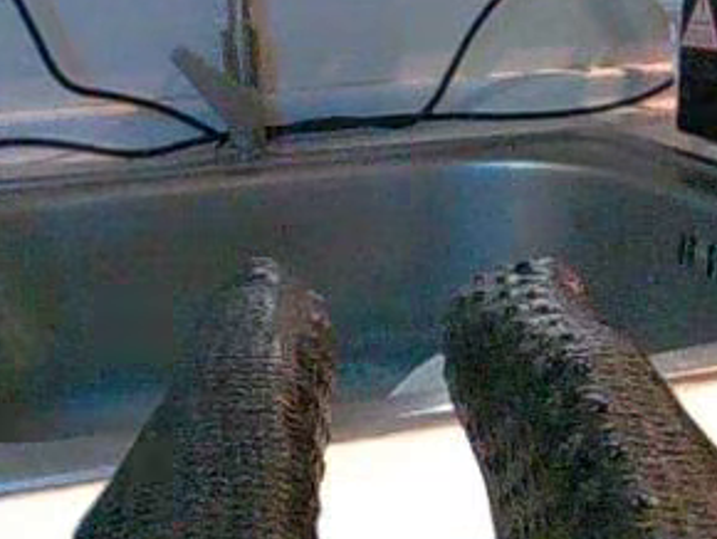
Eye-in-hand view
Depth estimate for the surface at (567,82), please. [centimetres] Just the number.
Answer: 81.3
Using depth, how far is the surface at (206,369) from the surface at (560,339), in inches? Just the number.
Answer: 1.2
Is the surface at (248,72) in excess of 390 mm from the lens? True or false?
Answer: true
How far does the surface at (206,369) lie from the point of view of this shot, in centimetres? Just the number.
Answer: 8.2
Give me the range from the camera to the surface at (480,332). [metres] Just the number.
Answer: 0.094
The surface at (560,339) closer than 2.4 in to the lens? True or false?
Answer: false
